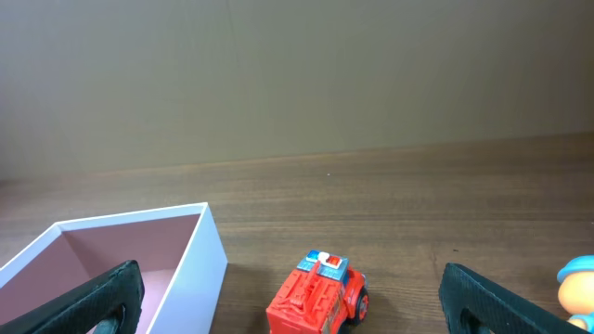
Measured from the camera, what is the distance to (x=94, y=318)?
0.072m

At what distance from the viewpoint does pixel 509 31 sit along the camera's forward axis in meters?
0.492

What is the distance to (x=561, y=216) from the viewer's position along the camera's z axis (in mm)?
363

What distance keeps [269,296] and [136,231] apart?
176mm

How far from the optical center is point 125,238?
14.32 inches

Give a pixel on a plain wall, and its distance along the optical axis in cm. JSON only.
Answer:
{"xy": [297, 75], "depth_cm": 57.4}

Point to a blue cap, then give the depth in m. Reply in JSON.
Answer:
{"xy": [579, 265], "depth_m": 0.249}

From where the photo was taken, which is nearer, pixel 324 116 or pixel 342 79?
pixel 342 79

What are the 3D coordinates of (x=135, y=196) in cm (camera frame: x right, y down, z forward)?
(-31.5, 6.0, 59.3)

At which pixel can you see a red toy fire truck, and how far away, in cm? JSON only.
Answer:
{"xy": [316, 299], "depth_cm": 23.0}

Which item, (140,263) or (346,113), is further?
(346,113)

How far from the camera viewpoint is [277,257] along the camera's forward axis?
37.5 cm

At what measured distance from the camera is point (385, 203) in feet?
1.451

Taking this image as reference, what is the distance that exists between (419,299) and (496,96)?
0.432 metres

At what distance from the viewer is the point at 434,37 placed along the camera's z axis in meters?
0.511

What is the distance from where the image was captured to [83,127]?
27.46 inches

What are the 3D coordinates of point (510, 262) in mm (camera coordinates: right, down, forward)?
(228, 101, 314)

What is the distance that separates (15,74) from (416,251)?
870 mm

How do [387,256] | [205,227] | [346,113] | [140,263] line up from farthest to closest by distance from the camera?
[346,113], [140,263], [387,256], [205,227]

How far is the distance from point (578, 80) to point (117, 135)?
0.919 meters
